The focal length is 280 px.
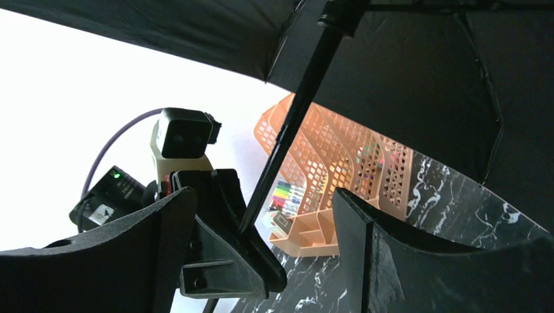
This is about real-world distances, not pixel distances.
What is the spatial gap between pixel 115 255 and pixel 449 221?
544mm

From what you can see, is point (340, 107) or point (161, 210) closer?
point (161, 210)

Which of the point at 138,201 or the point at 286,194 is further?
the point at 286,194

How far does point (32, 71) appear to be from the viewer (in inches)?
25.65

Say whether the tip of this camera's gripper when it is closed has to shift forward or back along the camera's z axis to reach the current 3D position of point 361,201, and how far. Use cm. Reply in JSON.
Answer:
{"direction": "back", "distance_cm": 3.3}

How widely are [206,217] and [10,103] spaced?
711 millimetres

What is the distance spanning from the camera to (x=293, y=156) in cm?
77.8

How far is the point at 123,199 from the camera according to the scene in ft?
0.893

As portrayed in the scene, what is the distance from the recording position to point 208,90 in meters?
0.830

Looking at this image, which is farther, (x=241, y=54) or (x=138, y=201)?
(x=138, y=201)

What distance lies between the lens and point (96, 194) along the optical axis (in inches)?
10.34

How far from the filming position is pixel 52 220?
0.665 m

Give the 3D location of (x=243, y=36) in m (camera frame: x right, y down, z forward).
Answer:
(-0.026, -0.093, 0.212)

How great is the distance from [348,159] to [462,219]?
0.334 meters

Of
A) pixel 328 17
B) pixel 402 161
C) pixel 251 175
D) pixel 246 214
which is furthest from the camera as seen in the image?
pixel 251 175

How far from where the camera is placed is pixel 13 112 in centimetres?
63.7

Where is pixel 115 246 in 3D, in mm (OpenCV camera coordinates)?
(-43, 23, 75)

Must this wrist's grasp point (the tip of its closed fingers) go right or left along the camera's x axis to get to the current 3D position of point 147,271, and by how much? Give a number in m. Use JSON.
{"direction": "left", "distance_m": 0.035}

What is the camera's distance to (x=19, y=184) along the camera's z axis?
2.101 feet

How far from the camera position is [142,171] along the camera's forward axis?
0.757m

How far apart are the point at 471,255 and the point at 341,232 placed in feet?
0.281

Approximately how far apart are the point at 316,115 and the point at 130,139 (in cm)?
49.4

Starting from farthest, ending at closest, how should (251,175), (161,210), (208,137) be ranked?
(251,175) > (208,137) > (161,210)

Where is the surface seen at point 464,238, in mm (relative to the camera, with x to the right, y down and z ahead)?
(301, 127, 451)

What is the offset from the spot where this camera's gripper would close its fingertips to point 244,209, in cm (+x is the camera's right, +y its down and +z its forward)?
(-2.0, 2.5, 9.0)

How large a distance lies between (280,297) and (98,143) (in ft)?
1.957

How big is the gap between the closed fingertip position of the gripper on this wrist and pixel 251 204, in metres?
0.050
